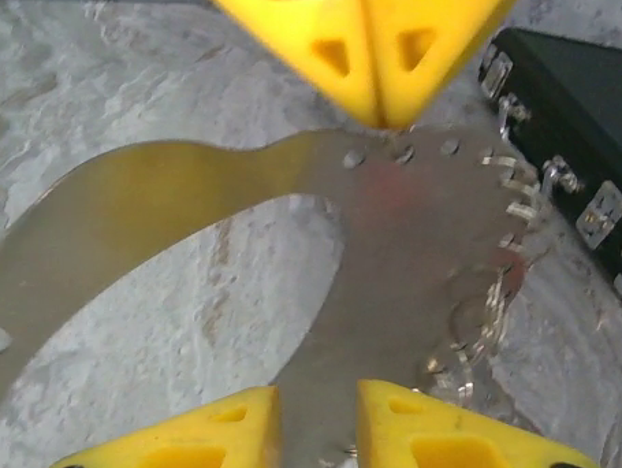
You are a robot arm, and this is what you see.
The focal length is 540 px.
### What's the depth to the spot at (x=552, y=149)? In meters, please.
Approximately 0.408 m.

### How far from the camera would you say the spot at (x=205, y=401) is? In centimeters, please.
Approximately 24.3 cm.

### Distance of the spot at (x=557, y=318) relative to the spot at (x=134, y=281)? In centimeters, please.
Approximately 24.8 cm.

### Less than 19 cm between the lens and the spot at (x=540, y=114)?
No.

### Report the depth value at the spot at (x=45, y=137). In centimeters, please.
Approximately 35.4 cm.

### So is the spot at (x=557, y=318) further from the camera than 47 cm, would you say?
No.

